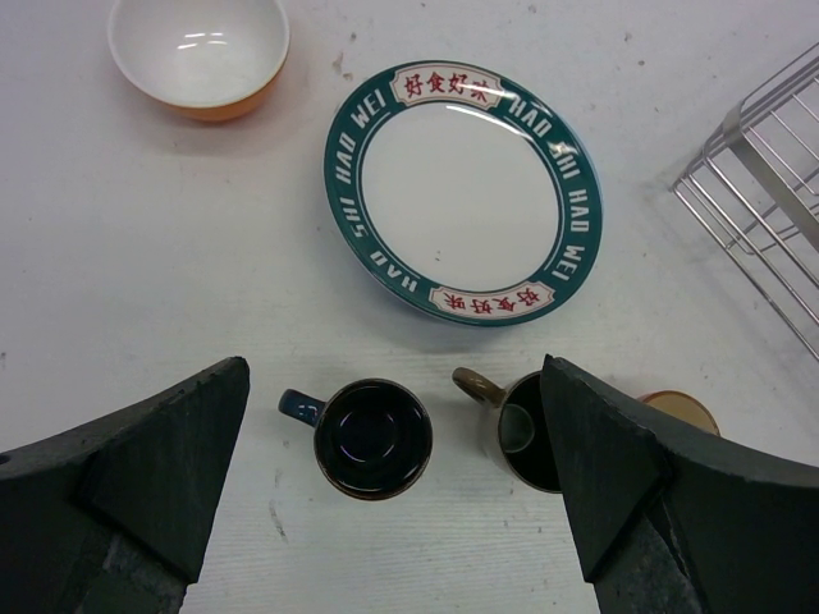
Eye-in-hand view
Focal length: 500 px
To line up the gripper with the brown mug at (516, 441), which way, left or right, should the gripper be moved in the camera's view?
right
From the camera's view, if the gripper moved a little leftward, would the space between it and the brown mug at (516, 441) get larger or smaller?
larger
